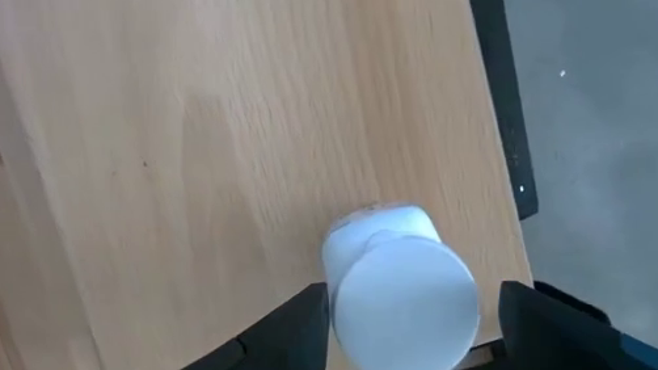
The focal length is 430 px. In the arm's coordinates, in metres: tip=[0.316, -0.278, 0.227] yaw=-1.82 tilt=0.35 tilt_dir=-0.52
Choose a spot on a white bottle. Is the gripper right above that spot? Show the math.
White bottle: pixel (399, 298)
Spot straight below the gripper: (421, 297)
Gap right in the picture ≈ -0.007 m
Gap up in the picture ≈ 0.001 m
Picture right, in the arm's axes = (cos(yaw), sin(yaw)) = (cos(-1.82), sin(-1.82)) = (-0.247, -0.969)
Picture up, in the arm's axes = (-sin(yaw), cos(yaw)) = (0.969, -0.247)
Move = gap right · picture right + gap up · picture up = -0.007 · (-0.247, -0.969) + 0.001 · (0.969, -0.247) = (0.003, 0.007) m
Goal = tip + move = (0.316, -0.278) + (0.003, 0.007) = (0.319, -0.271) m
Length of the move = √(0.003² + 0.007²) = 0.008 m
Lined up (within 0.02 m)? 0.008 < 0.02, so yes
